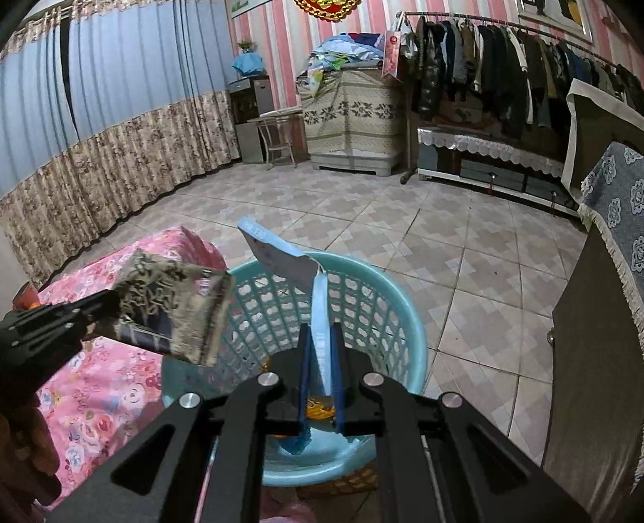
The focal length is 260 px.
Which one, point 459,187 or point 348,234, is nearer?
point 348,234

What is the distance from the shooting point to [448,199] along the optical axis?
151.4cm

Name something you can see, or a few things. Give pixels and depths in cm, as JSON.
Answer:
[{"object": "flattened pale blue carton", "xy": [284, 260], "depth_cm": 16.2}]

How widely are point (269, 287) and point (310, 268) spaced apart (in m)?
0.177

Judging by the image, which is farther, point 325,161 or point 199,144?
point 199,144

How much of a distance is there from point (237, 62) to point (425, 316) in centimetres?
297.7

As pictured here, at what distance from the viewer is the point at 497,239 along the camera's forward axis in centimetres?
111.4

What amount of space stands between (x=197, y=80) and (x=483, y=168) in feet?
9.493

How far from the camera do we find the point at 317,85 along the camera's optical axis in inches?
65.36

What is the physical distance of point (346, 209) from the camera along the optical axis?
151.5 cm

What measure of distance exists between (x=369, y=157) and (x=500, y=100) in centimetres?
110.9

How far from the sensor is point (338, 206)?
1.549 meters

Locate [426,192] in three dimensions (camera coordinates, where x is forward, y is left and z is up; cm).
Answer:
(161.6, -72.0, 47.1)

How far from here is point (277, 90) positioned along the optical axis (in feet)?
7.732

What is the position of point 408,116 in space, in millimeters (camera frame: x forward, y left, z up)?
(1728, -692, 1157)

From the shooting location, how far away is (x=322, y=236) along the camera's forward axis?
4.246 feet

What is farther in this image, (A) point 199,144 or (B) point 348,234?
(A) point 199,144

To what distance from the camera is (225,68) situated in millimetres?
2226
